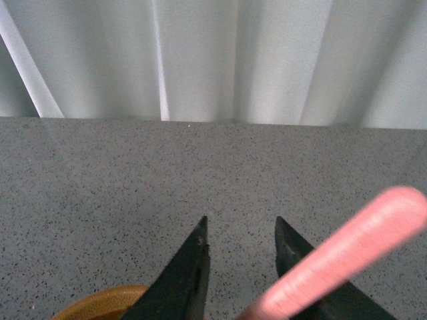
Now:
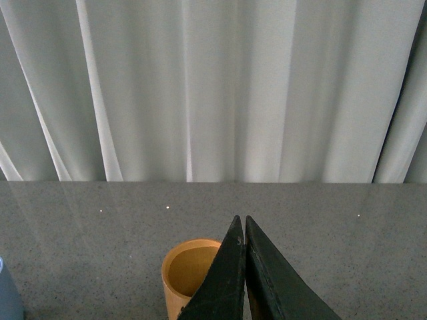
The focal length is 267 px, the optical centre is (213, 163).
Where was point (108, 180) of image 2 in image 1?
[41, 115]
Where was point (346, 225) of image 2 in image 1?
hidden
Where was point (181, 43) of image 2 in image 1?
out of view
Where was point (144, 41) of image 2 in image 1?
out of view
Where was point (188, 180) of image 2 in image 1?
[163, 118]
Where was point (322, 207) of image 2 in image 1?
[369, 166]
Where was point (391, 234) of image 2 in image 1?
out of view
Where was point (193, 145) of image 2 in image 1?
[168, 59]
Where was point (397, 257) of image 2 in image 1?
out of view
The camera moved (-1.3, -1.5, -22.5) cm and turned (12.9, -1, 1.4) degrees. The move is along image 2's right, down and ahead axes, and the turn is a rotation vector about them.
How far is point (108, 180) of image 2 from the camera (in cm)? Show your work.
Match in image 1: (41, 115)
Lens distortion: small
Corrected for the turn = (41, 115) rotated by (-12.9, 1, -1.4) degrees = (49, 180)
Parallax in x = 49 - 108 = -59 px
Pixels from centre = 49 - 213 = -164 px
Depth = (focal length · move right - pixels from centre · move ahead) / parallax = (267 · (-1.3) - (-164) · (-22.5)) / (-59) = (-347.1 - 3690) / (-59) = -4037.1 / (-59) = 68.4 cm
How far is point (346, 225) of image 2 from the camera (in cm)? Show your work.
Match in image 1: hidden, so can't triangulate
Estimated depth ≈ 52.7 cm
